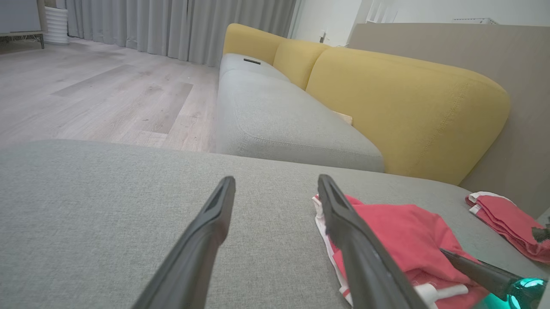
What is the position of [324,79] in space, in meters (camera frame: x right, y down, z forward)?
(0.327, -0.557, 1.372)

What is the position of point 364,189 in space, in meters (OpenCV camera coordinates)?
(0.167, 0.047, 0.390)

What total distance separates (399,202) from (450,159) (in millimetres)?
525

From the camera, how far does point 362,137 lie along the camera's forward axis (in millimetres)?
803

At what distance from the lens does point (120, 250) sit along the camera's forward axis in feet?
0.593

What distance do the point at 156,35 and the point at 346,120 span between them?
329.3 cm

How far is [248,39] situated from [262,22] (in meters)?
0.996

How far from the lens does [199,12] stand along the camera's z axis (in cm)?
296.7

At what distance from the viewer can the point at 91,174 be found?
0.255 metres

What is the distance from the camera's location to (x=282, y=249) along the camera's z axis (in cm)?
22.2

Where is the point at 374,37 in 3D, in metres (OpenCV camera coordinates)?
(0.691, -0.875, 1.426)

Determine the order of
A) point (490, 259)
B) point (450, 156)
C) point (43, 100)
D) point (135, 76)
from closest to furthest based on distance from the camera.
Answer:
point (490, 259) → point (450, 156) → point (43, 100) → point (135, 76)

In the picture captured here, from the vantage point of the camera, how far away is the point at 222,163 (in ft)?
1.174

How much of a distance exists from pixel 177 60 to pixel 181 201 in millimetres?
3520

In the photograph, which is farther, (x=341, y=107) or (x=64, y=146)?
(x=341, y=107)

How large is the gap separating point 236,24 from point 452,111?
2.656 metres

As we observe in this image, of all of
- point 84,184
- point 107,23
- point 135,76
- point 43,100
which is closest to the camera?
point 84,184

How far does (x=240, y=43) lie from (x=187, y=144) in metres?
1.997

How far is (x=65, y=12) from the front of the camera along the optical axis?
210.5 cm

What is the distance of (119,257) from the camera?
17.5cm

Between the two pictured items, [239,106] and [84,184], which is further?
[239,106]

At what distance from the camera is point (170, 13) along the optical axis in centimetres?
288.9

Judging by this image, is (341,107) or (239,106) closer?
(239,106)
